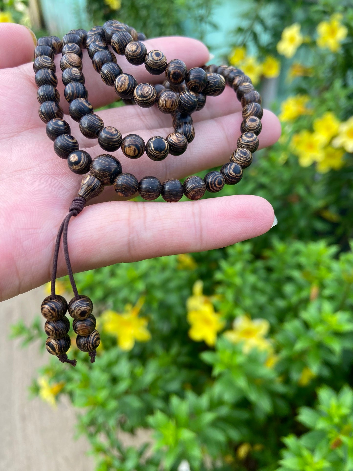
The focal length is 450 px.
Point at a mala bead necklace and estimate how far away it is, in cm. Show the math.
Position in the image: (111, 140)
Edges: (59, 359), (155, 50)
Apparent size = sqrt((155 - 59)**2 + (359 - 50)**2) = 324 px
Real size ~ 12.0 cm
Depth = focal length * real size / apparent size = 450 * 12.0 / 324 = 16.7 cm
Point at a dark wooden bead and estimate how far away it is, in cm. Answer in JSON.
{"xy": [106, 168], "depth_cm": 15.2}
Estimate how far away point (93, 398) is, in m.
0.169
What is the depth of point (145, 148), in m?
0.160
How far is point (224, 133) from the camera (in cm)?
18.7
